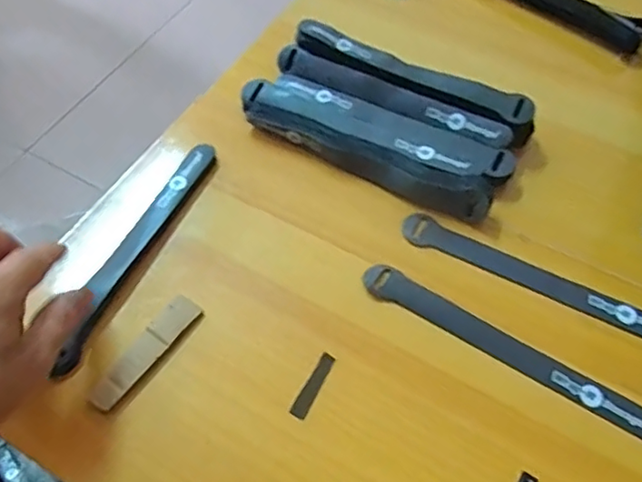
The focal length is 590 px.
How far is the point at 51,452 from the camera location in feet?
1.10

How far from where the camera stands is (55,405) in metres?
0.35

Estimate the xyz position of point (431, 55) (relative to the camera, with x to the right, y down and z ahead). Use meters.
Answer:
(0.104, -0.174, 0.558)

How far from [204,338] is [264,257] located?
0.234 feet

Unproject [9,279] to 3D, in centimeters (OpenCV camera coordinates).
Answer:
(-16.2, 2.0, 30.0)

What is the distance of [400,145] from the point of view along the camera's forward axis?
1.491ft

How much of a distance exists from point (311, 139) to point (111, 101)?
1.00 m

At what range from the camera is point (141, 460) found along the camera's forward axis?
337 millimetres

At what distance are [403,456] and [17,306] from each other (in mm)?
227

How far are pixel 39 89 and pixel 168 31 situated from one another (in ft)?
1.14

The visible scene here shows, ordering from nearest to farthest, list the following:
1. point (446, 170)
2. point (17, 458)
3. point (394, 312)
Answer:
point (394, 312)
point (446, 170)
point (17, 458)

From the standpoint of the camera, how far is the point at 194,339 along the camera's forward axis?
0.38m

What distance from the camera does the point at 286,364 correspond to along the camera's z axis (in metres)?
0.37

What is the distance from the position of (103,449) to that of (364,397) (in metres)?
0.16

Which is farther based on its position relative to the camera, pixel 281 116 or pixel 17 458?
pixel 17 458

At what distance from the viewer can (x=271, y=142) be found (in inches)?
18.89

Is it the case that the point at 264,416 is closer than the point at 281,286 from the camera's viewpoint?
Yes

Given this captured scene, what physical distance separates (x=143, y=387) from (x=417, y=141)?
0.27 metres

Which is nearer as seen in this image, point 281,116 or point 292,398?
point 292,398

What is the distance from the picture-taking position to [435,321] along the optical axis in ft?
1.29

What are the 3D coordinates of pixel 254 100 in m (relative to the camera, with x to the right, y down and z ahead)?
(-0.054, -0.115, 0.480)

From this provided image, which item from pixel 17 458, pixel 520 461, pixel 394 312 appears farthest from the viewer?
pixel 17 458

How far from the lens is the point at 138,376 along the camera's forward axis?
14.27 inches
